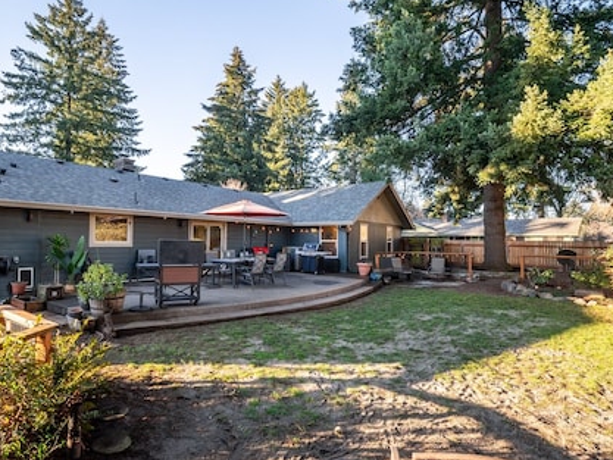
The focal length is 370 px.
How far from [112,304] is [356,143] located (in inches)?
558

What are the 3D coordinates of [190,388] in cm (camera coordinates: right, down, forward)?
(-138, 186, 416)

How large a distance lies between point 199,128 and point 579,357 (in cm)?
2658

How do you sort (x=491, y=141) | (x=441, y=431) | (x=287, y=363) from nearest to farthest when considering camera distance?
(x=441, y=431), (x=287, y=363), (x=491, y=141)

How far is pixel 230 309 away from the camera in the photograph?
7628 mm

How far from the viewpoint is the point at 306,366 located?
5130 mm

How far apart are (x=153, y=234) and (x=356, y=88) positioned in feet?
41.5

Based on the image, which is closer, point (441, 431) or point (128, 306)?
point (441, 431)

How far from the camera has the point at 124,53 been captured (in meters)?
26.9

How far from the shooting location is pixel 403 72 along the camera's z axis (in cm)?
1568

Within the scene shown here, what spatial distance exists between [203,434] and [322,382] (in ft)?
5.74

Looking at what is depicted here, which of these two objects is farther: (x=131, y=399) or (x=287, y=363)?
(x=287, y=363)

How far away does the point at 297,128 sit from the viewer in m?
35.7

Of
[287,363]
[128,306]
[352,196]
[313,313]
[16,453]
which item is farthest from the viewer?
[352,196]

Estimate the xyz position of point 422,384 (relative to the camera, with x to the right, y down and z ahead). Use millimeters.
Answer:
(1361, 1908, 4893)

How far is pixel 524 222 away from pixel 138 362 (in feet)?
123

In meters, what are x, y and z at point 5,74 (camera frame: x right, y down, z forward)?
(-19.11, -9.90, 20.85)

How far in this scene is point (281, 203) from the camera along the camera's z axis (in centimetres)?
1964

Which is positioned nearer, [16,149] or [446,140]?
[446,140]

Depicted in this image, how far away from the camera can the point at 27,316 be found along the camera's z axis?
3.50 metres

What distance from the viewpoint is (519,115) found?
1385cm

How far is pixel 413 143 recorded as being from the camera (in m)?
15.6

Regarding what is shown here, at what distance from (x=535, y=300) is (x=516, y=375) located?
7140 mm
